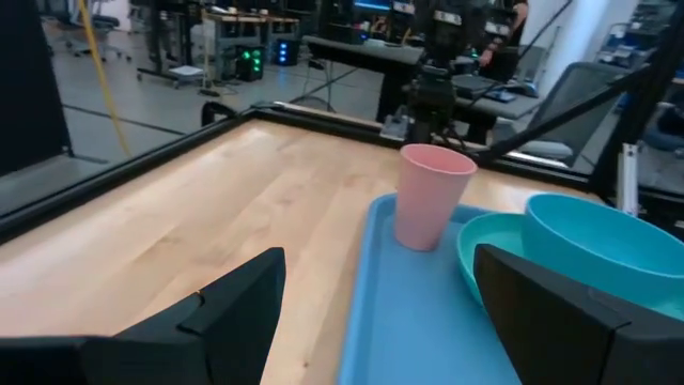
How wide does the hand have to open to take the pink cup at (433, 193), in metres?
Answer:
0.068 metres wide.
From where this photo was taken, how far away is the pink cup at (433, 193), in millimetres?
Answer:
I'd say 375 millimetres.
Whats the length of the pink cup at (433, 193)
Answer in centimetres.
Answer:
About 12.2 centimetres, I think.
